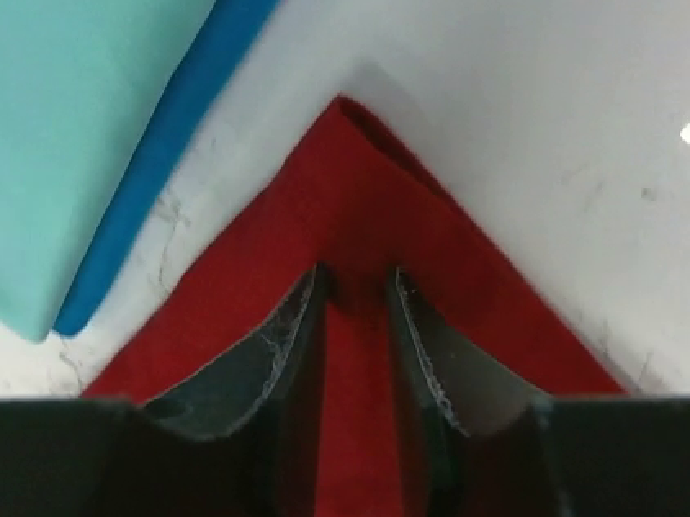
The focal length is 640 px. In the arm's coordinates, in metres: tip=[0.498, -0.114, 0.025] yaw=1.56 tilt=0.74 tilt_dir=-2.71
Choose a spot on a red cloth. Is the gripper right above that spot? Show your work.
Red cloth: at (350, 203)
Where the gripper would land: (366, 275)
Error right in the picture ≈ -0.003 m
Error up in the picture ≈ 0.018 m
Picture right, in the arm's axes = (cos(yaw), sin(yaw)) = (cos(1.56), sin(1.56)) = (0.011, 1.000)
Picture up, in the arm's axes = (-sin(yaw), cos(yaw)) = (-1.000, 0.011)
Move = error right × picture right + error up × picture up = -0.003 × (0.011, 1.000) + 0.018 × (-1.000, 0.011) = (-0.018, -0.003) m
New position = tip + move = (0.498, -0.114) + (-0.018, -0.003) = (0.480, -0.117) m
Distance to move = √((-0.018)² + (-0.003)²) = 0.018 m
Lined up (within 0.02 m)? 0.018 < 0.02, so yes
